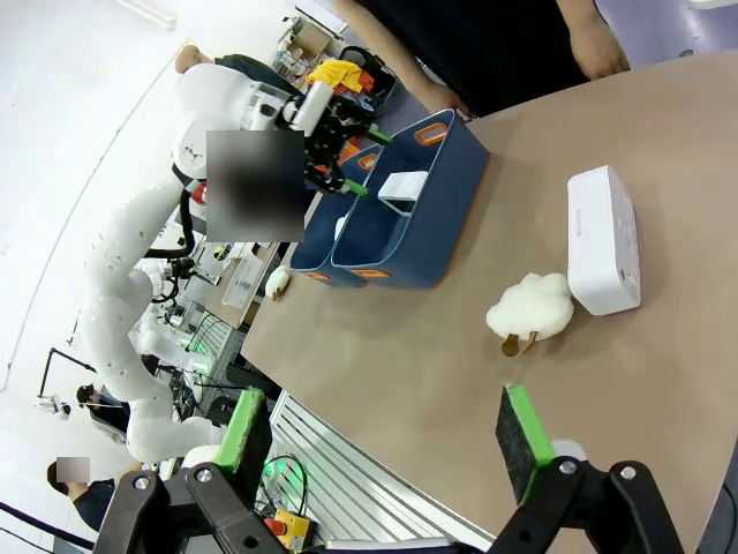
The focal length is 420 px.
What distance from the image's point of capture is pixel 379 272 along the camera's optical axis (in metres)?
0.605

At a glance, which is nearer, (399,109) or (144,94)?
(399,109)

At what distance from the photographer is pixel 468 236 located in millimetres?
585

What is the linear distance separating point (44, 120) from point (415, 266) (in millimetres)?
4850

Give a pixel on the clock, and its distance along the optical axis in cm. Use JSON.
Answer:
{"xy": [602, 240], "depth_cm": 31.3}

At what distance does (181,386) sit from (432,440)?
2.167m

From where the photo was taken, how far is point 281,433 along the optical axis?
1.078 m

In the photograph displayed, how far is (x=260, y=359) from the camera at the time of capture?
1034 mm

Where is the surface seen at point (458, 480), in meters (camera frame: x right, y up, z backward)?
(0.093, -0.205, -0.400)

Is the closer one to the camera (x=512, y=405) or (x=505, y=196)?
(x=512, y=405)

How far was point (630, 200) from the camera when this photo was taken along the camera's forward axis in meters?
0.358

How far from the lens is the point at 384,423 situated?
54.2cm

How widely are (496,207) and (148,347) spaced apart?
1942 mm

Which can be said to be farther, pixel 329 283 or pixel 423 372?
pixel 329 283

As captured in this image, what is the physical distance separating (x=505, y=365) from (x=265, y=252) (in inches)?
74.97

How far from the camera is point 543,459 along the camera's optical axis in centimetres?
9.2

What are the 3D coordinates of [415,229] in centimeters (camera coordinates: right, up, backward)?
(6.1, 7.4, -54.6)

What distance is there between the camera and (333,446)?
0.857 metres
